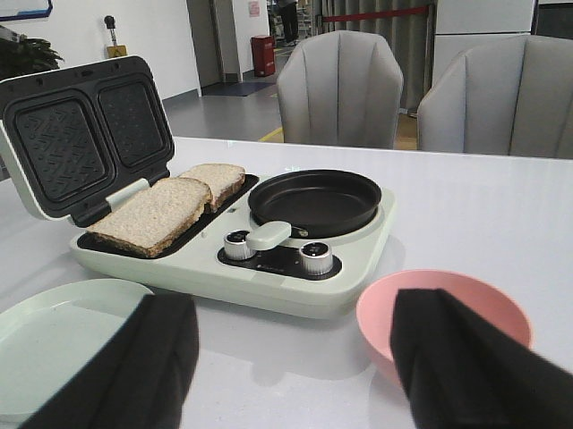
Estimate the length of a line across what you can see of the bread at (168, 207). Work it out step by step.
Physical size ≈ 13.3 cm
Edge pixels: (115, 246), (203, 183)
Apparent size = √((203 - 115)² + (246 - 183)²) = 108 px
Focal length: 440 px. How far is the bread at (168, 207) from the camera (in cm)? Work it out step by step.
Distance = focal length × physical size / apparent size = 440 × 13.3 / 108 = 54.2 cm
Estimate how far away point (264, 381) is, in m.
0.386
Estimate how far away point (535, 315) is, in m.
0.435
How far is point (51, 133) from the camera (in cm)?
52.8
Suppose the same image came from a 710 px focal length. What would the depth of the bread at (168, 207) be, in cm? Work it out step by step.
Distance = focal length × physical size / apparent size = 710 × 13.3 / 108 = 87.4 cm
